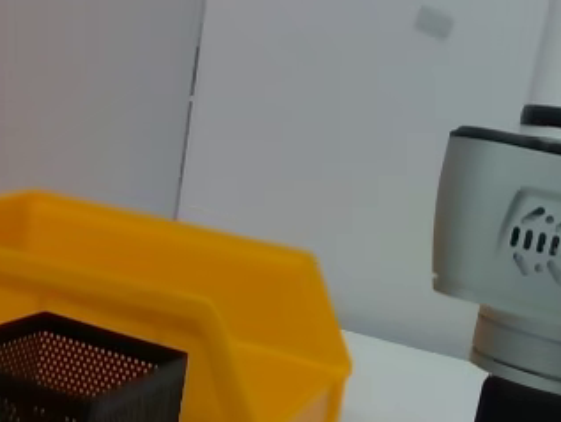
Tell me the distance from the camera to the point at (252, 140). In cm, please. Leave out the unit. 93.5
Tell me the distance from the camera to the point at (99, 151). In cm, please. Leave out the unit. 82.8
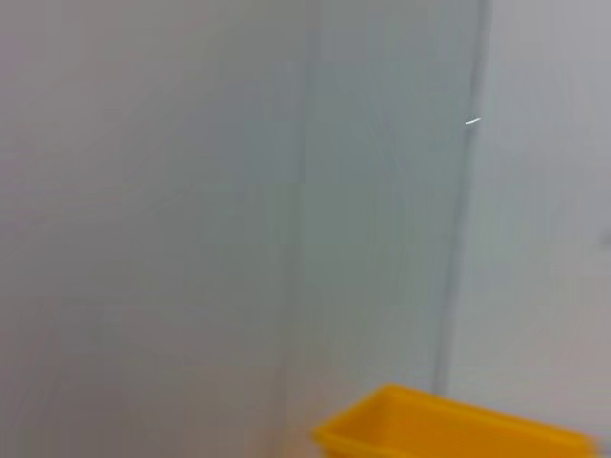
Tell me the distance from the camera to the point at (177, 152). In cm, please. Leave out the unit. 36.3
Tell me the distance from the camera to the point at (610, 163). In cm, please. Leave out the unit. 72.5
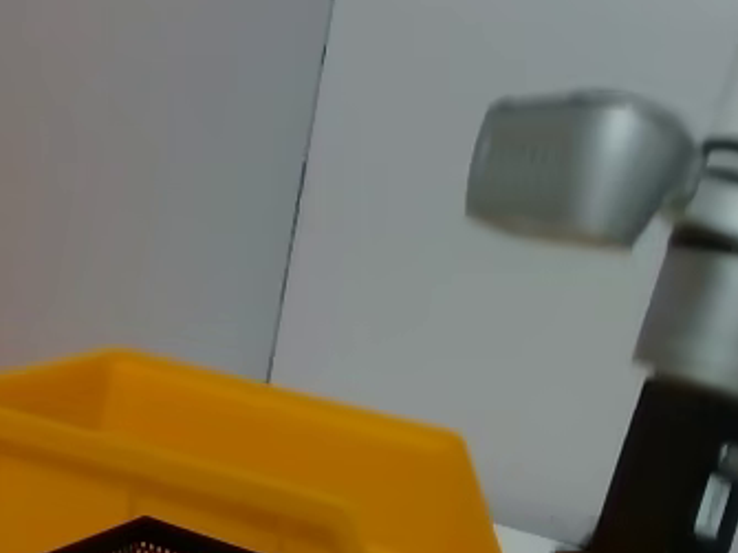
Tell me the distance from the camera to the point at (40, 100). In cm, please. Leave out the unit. 65.0
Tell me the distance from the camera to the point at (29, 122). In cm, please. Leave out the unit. 64.6
